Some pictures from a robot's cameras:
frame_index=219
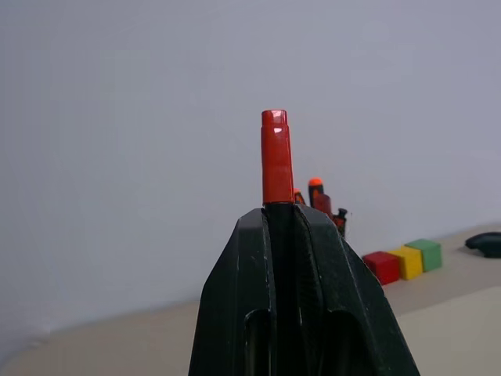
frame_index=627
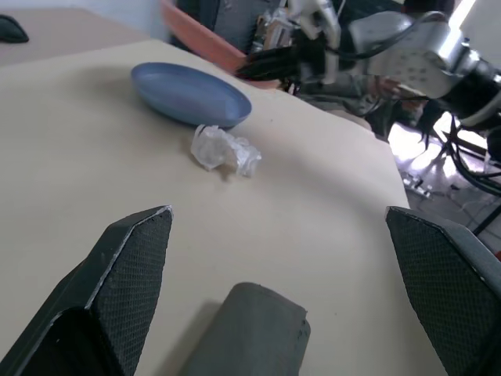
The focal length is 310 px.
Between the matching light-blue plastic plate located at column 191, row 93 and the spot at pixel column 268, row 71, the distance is 7 inches.
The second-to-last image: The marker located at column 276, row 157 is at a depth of 4 inches.
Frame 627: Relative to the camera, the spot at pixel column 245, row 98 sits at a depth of 21 inches.
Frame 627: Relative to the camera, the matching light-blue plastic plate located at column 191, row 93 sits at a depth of 20 inches.
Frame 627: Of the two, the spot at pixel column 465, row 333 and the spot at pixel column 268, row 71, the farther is the spot at pixel column 268, row 71.
